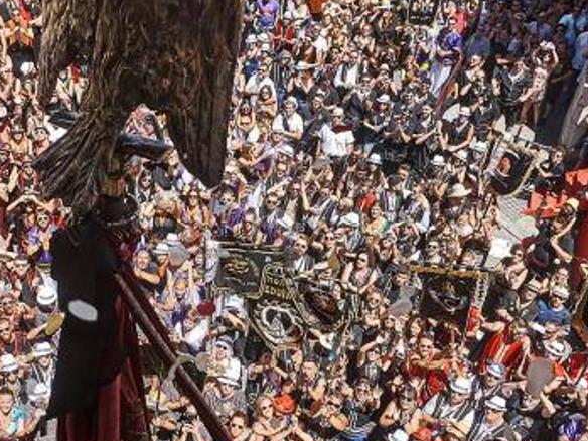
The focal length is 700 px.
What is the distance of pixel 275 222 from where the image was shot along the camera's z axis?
1055 centimetres

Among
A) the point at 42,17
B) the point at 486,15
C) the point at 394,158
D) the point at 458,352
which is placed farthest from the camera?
the point at 486,15

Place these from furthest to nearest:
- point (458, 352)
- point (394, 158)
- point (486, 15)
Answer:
point (486, 15)
point (394, 158)
point (458, 352)

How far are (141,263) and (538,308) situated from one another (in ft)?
17.6

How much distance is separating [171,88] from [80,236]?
1.97 ft

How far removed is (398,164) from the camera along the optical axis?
1366cm

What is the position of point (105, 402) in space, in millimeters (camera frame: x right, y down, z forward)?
(-688, 660, 2448)

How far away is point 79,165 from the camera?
7.70 feet

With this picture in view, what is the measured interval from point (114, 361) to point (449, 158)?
1127 cm

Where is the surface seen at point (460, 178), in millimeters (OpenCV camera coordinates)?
(2514, -625, 11316)

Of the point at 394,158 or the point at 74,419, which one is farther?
the point at 394,158

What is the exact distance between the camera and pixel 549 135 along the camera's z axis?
16324 millimetres

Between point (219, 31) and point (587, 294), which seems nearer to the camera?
point (219, 31)

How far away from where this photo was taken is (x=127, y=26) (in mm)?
2339

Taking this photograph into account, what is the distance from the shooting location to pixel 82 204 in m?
2.29

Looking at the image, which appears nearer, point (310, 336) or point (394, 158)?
point (310, 336)

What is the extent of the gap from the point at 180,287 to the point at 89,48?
625cm

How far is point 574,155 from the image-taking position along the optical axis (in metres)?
14.6

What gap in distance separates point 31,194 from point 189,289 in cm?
286

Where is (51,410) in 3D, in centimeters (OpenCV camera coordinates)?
(-85, 67, 234)

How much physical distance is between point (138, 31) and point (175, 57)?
152mm

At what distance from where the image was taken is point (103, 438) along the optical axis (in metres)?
2.46

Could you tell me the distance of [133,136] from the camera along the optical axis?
246 cm
